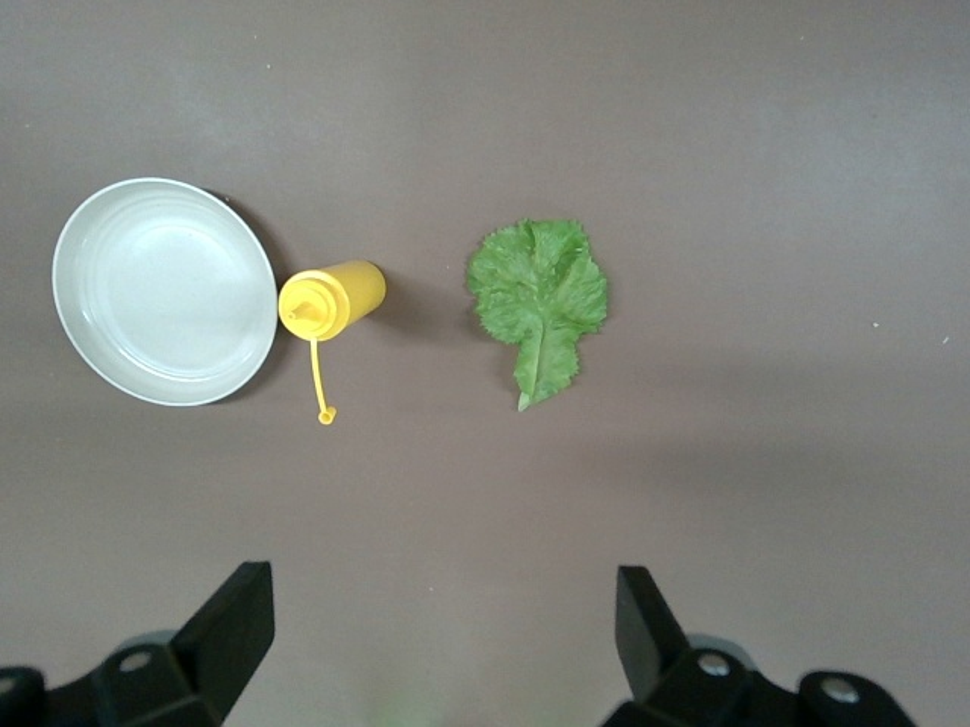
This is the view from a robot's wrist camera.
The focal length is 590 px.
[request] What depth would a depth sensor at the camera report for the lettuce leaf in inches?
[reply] 19.9 inches.
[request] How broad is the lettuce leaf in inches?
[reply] 4.4 inches.
